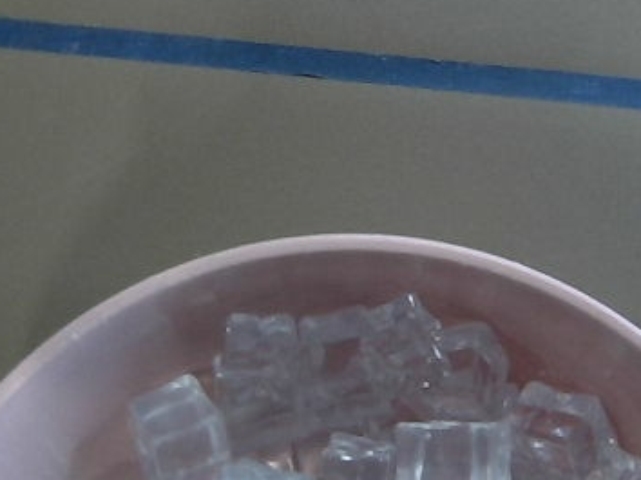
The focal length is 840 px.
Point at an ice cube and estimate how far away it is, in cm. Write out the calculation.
Pixel: (181, 442)
Opposite edges: (137, 452), (223, 428)
Apparent span = √((223 − 137)² + (452 − 428)²) = 89 px
True span ≈ 2.4 cm
Depth = focal length × true span / apparent span = 840 × 2.4 / 89 = 22.7 cm
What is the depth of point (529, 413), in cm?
22.5
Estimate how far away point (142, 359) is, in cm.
20.8
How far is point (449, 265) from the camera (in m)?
0.178
